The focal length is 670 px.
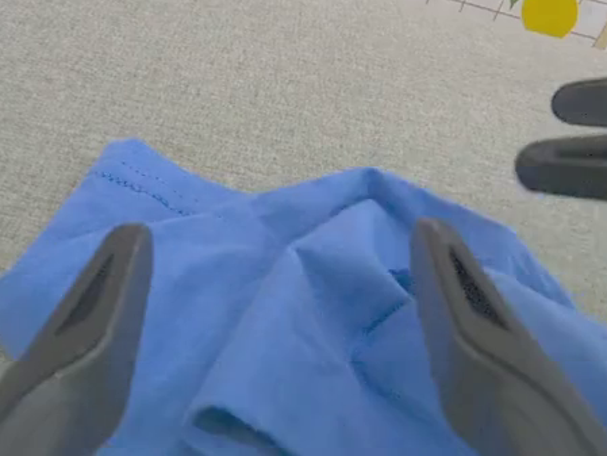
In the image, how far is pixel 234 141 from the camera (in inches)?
9.63

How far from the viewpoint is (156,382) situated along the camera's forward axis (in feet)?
0.52

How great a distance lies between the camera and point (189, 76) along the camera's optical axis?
269mm

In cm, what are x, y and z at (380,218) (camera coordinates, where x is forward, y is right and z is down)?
(20.6, 2.4, -0.3)

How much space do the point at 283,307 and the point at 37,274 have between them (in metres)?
0.06

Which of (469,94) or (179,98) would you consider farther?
(469,94)

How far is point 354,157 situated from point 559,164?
0.13 meters

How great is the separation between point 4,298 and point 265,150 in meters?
0.11

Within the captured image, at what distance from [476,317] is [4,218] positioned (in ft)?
0.52

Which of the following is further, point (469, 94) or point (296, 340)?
point (469, 94)

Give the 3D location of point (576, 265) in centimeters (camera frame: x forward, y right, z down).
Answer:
(24.2, 9.7, 1.3)

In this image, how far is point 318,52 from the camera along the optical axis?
31.3 centimetres

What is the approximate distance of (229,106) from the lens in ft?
0.85

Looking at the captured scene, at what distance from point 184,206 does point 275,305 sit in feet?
0.20

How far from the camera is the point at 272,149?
0.25 m

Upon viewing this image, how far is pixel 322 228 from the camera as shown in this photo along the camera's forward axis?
0.18 metres

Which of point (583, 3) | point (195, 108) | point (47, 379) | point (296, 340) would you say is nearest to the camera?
point (47, 379)

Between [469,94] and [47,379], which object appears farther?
[469,94]

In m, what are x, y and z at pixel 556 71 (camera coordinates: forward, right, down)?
(0.368, 0.139, -0.087)

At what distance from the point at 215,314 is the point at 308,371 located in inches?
1.14

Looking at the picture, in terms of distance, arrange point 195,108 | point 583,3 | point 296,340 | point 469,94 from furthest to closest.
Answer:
point 583,3 > point 469,94 > point 195,108 > point 296,340

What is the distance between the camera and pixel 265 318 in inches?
6.27

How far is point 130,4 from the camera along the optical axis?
0.31m
